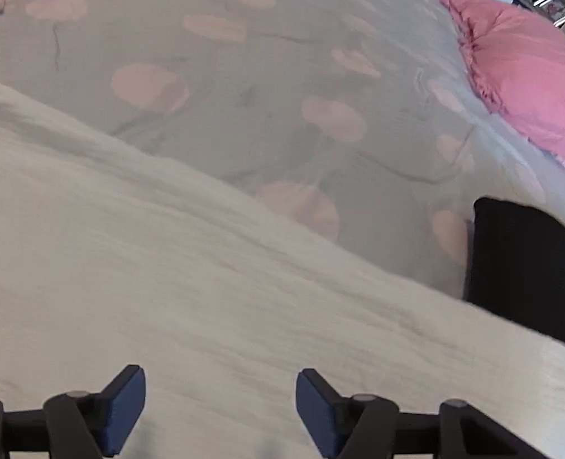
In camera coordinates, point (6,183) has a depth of 23.0 centimetres.
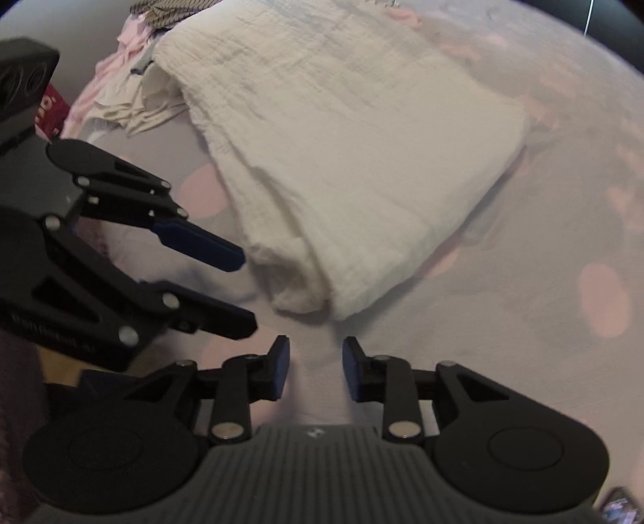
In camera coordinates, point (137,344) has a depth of 9.2 centimetres.
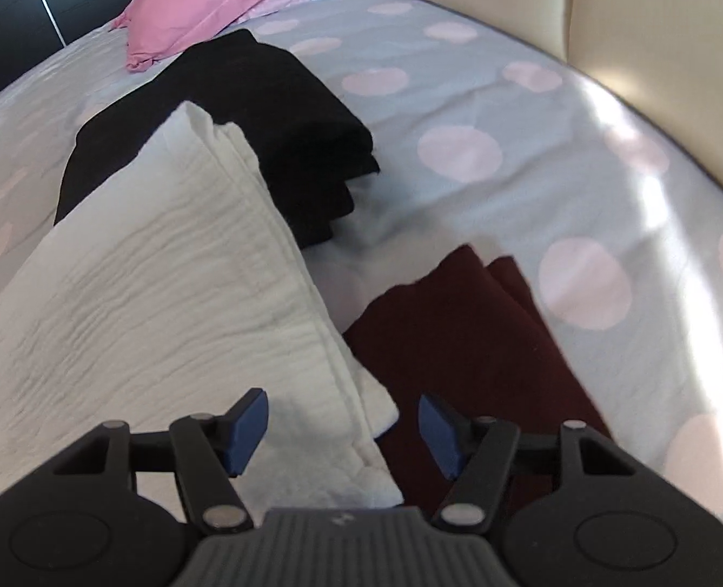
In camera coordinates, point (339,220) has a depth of 28.9 centimetres.
